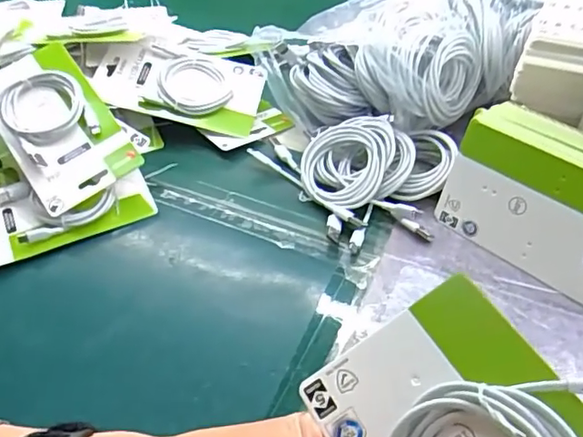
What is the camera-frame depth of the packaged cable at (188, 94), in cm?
63.4
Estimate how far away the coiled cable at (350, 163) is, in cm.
55.9
